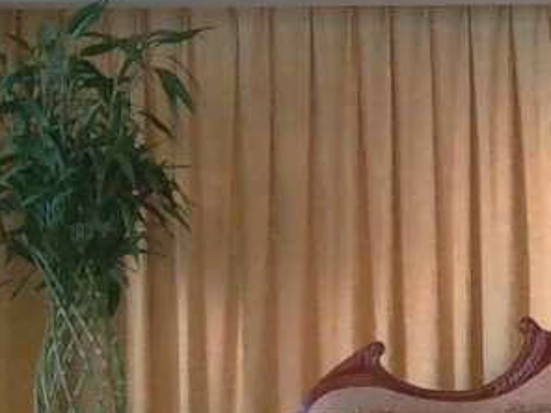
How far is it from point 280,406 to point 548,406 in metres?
1.214

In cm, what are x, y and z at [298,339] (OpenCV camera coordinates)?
(10.4, 58.3, 319.9)

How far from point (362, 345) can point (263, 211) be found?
730 mm

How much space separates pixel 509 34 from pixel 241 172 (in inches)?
52.73

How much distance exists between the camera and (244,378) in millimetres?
3213

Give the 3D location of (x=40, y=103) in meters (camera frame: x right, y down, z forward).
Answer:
(-0.767, -0.333, 2.664)

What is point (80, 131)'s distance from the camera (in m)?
2.596

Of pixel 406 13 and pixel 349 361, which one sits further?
pixel 406 13

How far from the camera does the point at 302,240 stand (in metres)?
3.254

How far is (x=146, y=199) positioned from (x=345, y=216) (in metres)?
0.849

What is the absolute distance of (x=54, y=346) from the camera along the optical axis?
8.448 feet

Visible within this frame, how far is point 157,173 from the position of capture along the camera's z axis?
275.3cm

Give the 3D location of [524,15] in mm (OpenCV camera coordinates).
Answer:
(1108, -855, 3244)

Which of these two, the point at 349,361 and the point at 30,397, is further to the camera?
the point at 30,397

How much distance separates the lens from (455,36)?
10.761 feet

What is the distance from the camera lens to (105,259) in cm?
265.7

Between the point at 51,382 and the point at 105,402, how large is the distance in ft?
0.812

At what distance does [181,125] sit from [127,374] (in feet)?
3.650

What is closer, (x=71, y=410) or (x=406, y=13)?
(x=71, y=410)

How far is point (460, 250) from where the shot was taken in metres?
3.132

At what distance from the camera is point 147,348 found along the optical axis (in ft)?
10.770
